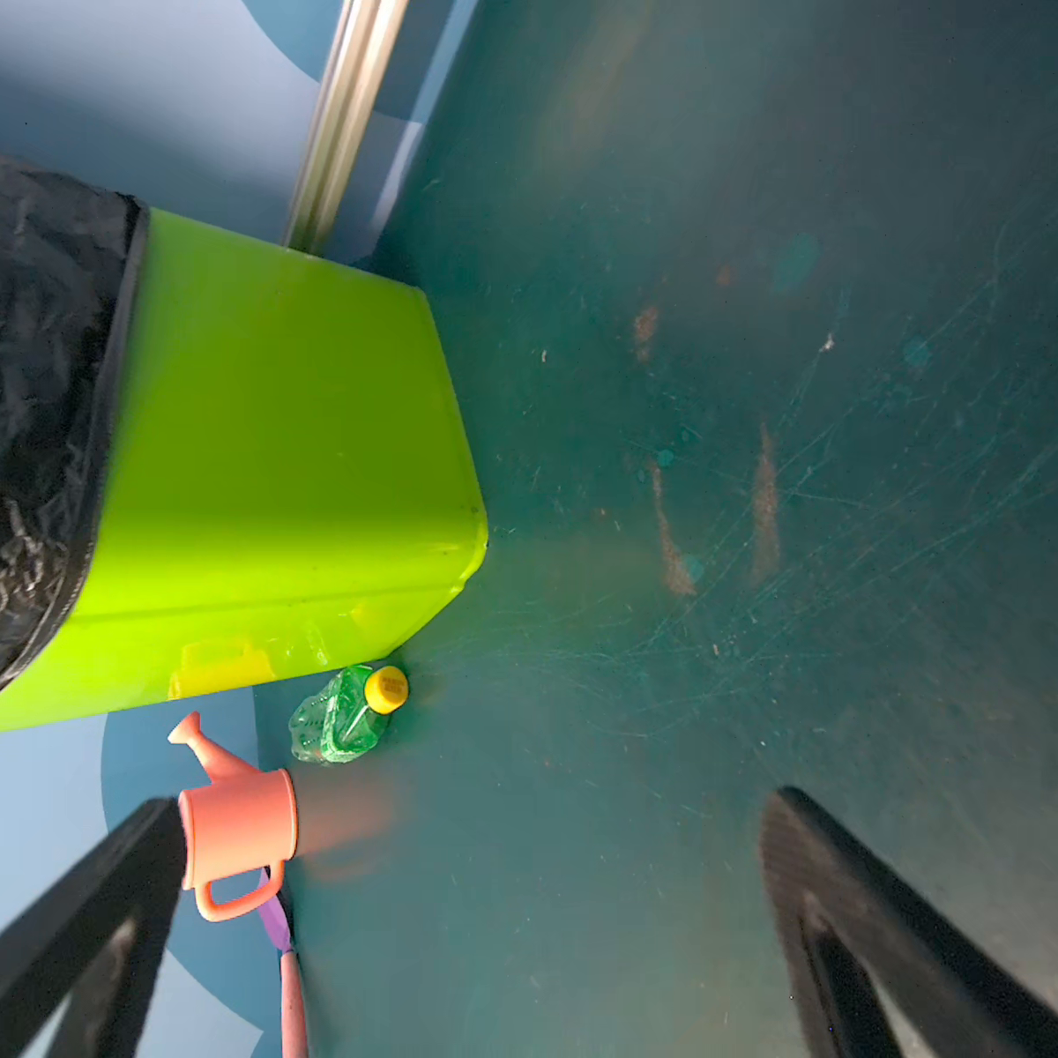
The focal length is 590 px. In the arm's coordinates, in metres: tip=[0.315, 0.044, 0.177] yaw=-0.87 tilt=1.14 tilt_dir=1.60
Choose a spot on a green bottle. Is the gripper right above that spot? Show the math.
Green bottle: at (339, 721)
Where the gripper would land: (912, 702)
Gap right in the image ≈ -0.388 m
Gap up in the image ≈ -0.074 m
Image right, in the arm's axes = (cos(yaw), sin(yaw)) = (cos(-0.87), sin(-0.87)) = (0.645, -0.764)
Image up, in the arm's axes = (-sin(yaw), cos(yaw)) = (0.764, 0.645)
Move = gap right × image right + gap up × image up = -0.388 × (0.645, -0.764) + (-0.074) × (0.764, 0.645) = (-0.307, 0.249) m
Target = tip + move = (0.315, 0.044) + (-0.307, 0.249) = (0.008, 0.293) m
Distance to move = √((-0.307)² + 0.249²) = 0.395 m
Lined up (within 0.02 m)? 0.395 ≥ 0.02, so no
